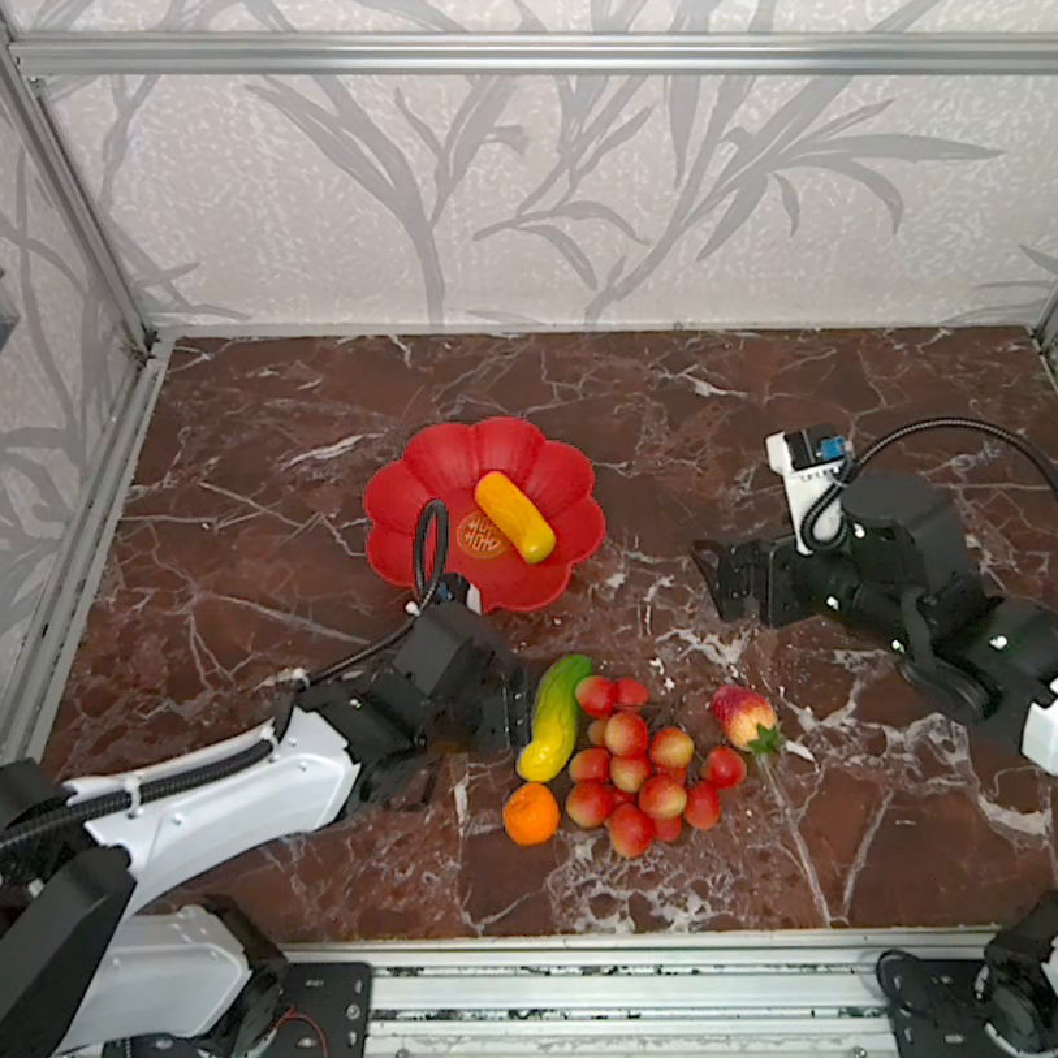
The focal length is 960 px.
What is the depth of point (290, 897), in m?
0.816
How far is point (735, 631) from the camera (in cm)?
97.4
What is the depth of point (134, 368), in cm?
126.6
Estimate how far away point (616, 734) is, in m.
0.809
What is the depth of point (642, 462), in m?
1.114
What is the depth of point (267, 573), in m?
1.014
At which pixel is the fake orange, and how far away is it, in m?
(530, 813), 0.816 m
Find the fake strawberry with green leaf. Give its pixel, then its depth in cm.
(747, 718), 87.0 cm
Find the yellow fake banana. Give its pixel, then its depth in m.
(496, 493), 1.034 m
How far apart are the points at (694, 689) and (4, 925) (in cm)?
62.3
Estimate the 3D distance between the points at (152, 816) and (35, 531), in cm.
67.2
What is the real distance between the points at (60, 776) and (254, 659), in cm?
19.3
